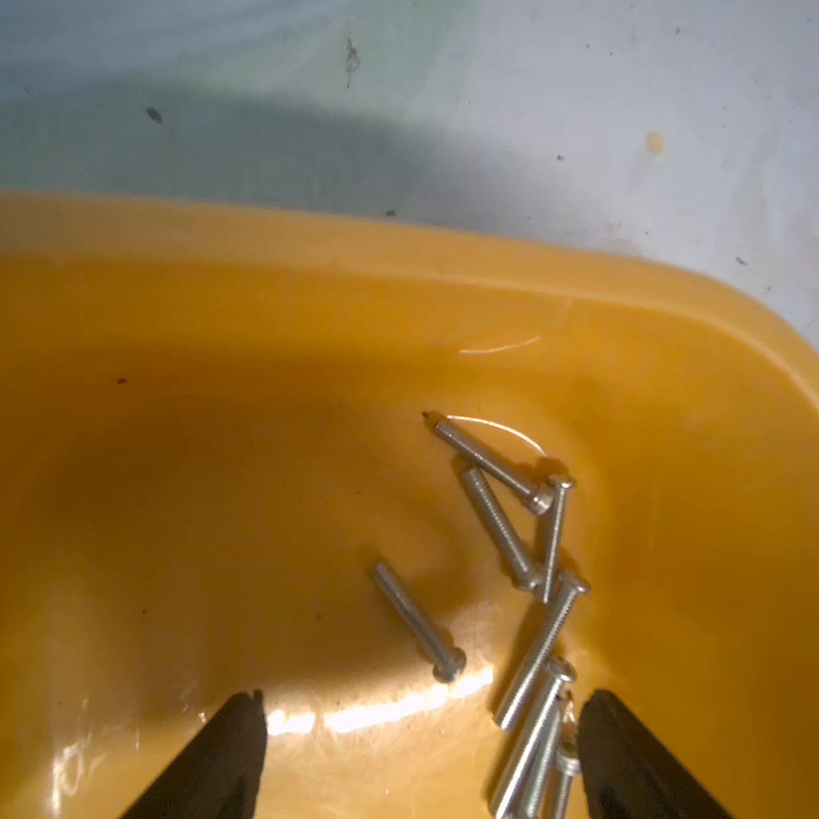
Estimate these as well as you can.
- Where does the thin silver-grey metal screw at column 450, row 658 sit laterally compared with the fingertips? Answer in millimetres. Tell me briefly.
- Close to 8 mm to the right.
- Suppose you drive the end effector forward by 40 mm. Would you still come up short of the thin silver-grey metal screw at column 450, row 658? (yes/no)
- no
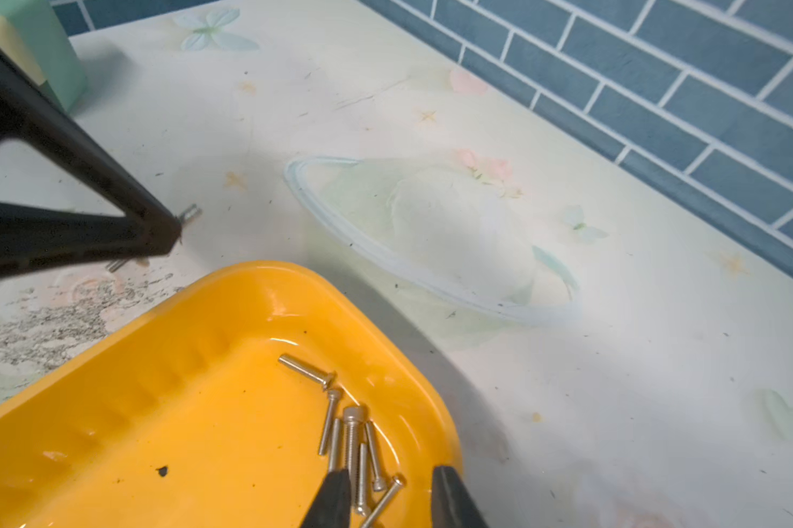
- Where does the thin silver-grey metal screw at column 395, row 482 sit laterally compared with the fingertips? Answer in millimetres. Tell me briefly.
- Close to 8 mm to the right.
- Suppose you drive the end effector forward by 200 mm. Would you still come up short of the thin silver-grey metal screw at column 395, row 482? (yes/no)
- no
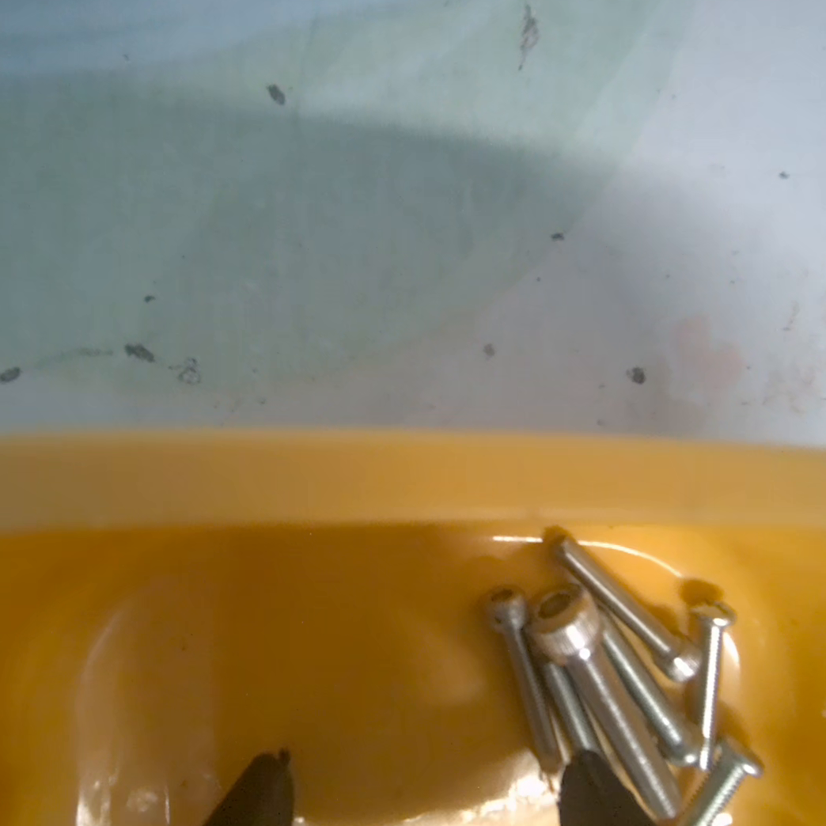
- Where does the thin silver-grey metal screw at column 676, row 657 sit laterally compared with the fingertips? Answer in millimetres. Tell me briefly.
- Close to 47 mm to the right.
